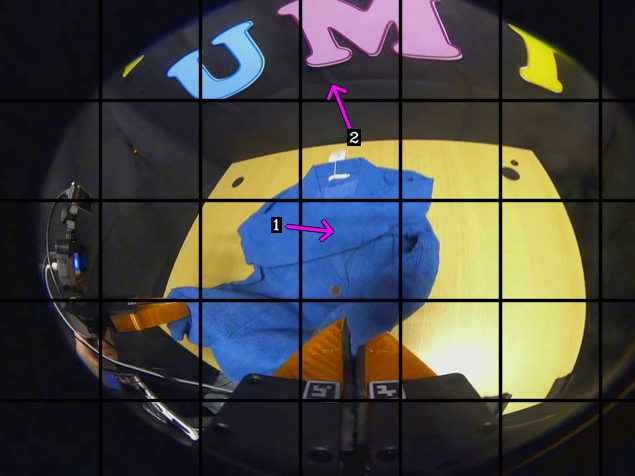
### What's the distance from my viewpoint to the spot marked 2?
~39.4 centimetres

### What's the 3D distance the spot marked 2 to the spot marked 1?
~40.7 centimetres

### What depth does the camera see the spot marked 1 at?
~39.4 centimetres

